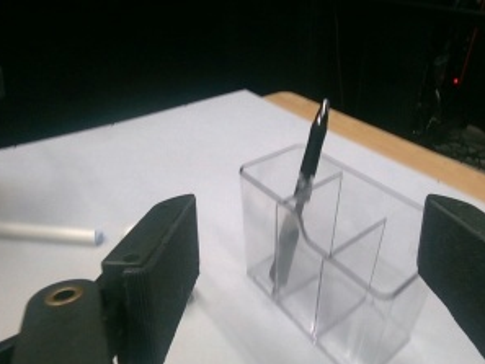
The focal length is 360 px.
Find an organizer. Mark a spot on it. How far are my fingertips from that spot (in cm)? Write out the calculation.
Where the fingertips would meet: at (299, 216), depth: about 11.2 cm
Organizer: at (347, 289), depth: about 19.1 cm
Ahead = object depth - fingertip depth = 19.1 - 11.2 = 7.9 cm
Right of the fingertips: about 3.2 cm
Down from the fingertips: about 4.4 cm
Distance = sqrt(ahead^2 + right^2 + down^2) = sqrt(7.9^2 + 3.2^2 + 4.4^2) = 9.6 cm
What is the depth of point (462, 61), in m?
1.900
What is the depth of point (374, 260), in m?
0.246
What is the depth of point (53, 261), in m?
0.309
